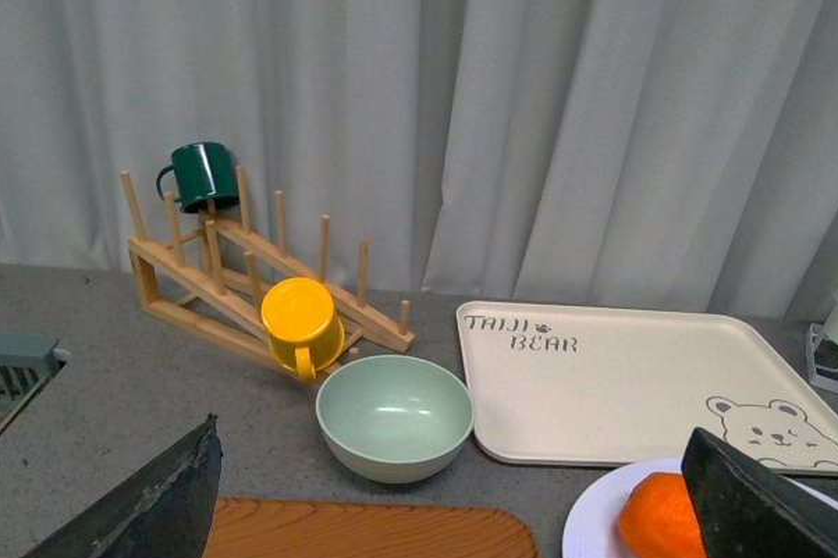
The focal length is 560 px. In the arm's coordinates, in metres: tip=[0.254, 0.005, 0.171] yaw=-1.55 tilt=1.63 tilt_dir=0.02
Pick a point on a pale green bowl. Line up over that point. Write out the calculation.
Pale green bowl: pixel (394, 416)
Going straight down, the gripper lands: below the picture
Error right in the picture ≈ -0.003 m
Error up in the picture ≈ 0.359 m
Picture right, in the arm's axes = (cos(yaw), sin(yaw)) = (cos(-1.55), sin(-1.55)) = (0.021, -1.000)
Picture up, in the arm's axes = (-sin(yaw), cos(yaw)) = (1.000, 0.021)
Move = error right × picture right + error up × picture up = -0.003 × (0.021, -1.000) + 0.359 × (1.000, 0.021) = (0.359, 0.011) m
Goal = tip + move = (0.254, 0.005) + (0.359, 0.011) = (0.613, 0.016) m
Length of the move = √(0.359² + 0.011²) = 0.359 m
Lined up to begin with (within 0.02 m)? 0.359 ≥ 0.02, so no
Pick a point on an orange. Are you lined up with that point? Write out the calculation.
Orange: pixel (657, 528)
Going straight down, the gripper lands: below the picture
Error right in the picture ≈ 0.179 m
Error up in the picture ≈ 0.201 m
Picture right, in the arm's axes = (cos(yaw), sin(yaw)) = (cos(-1.55), sin(-1.55)) = (0.021, -1.000)
Picture up, in the arm's axes = (-sin(yaw), cos(yaw)) = (1.000, 0.021)
Move = error right × picture right + error up × picture up = 0.179 × (0.021, -1.000) + 0.201 × (1.000, 0.021) = (0.205, -0.175) m
Goal = tip + move = (0.254, 0.005) + (0.205, -0.175) = (0.459, -0.170) m
Length of the move = √(0.205² + (-0.175)²) = 0.270 m
Lined up (within 0.02 m)? 0.270 ≥ 0.02, so no
